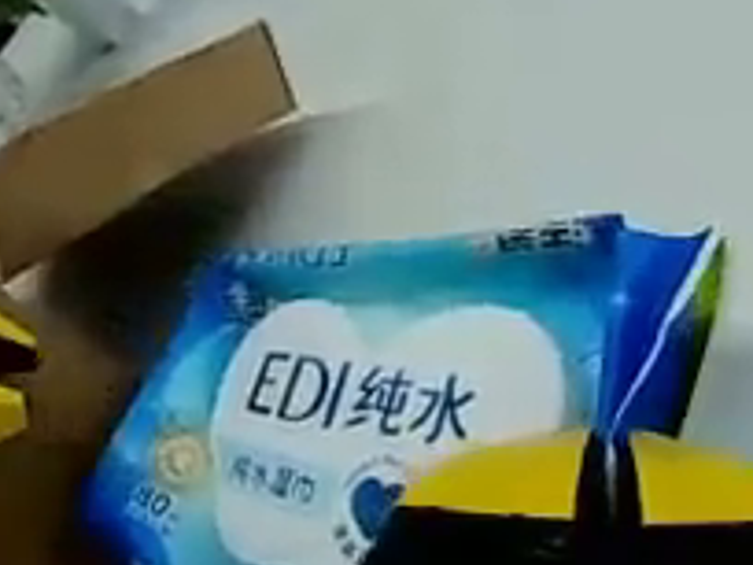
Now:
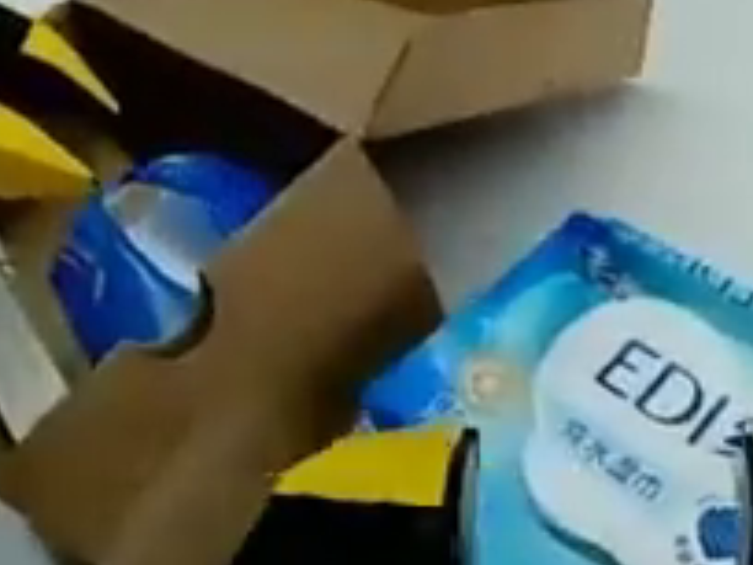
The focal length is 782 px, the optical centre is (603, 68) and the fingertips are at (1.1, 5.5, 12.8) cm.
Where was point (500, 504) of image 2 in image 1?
[212, 563]
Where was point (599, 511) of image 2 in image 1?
[274, 534]
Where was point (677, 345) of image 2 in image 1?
[303, 337]
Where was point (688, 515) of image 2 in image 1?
[341, 501]
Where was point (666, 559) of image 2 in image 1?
[333, 555]
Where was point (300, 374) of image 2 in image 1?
[62, 518]
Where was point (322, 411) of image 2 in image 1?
[67, 540]
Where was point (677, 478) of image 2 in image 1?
[325, 469]
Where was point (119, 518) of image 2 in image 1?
out of view
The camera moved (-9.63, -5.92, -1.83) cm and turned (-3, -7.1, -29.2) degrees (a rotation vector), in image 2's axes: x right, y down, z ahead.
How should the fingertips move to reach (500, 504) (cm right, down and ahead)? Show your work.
In image 1: (212, 563)
Lens distortion: too large to triangulate
Depth by eye ~ 18.4 cm
Right of the camera ~ -2.8 cm
Down from the camera ~ 11.6 cm
From the fingertips = (right, down, depth) - fingertips = (-2.8, 11.6, 18.4) - (1.1, 5.5, 12.8) = (-3.9, 6.1, 5.6) cm
Between the fingers? no
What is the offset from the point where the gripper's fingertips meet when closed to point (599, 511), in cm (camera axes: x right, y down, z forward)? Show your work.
In image 1: (274, 534)
Lens distortion: too large to triangulate
Depth by eye ~ 17.6 cm
Right of the camera ~ -0.1 cm
Down from the camera ~ 11.2 cm
From the fingertips = (right, down, depth) - fingertips = (-0.1, 11.2, 17.6) - (1.1, 5.5, 12.8) = (-1.2, 5.7, 4.8) cm
Between the fingers? no
